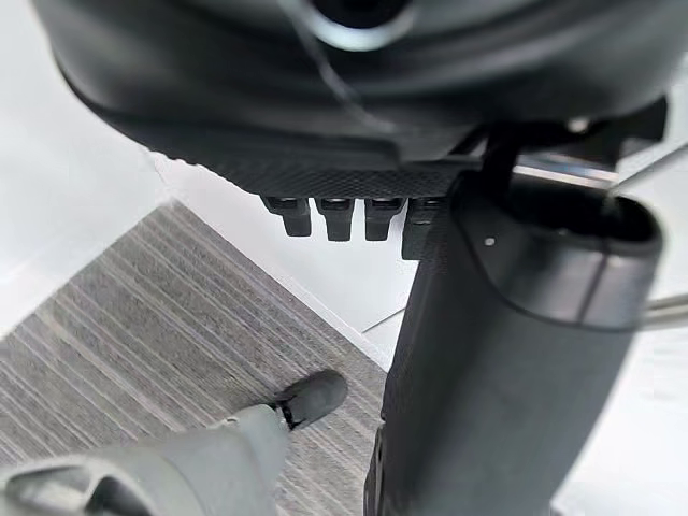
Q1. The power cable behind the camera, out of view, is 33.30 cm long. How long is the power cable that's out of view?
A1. The power cable is 33.30 cm long.

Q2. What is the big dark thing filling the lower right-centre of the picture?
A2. A thick black cylindrical part

Q3. So which is further, the spot at (x=148, y=421) or the spot at (x=323, y=172)? Use a full sentence.
A3. Given the spot at (x=148, y=421) and the spot at (x=323, y=172), the farther one from the lens is the spot at (x=148, y=421).

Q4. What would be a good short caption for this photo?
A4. Black robot hardware above a striped grey surface

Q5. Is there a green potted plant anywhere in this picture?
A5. No, there is no potted plant in view.

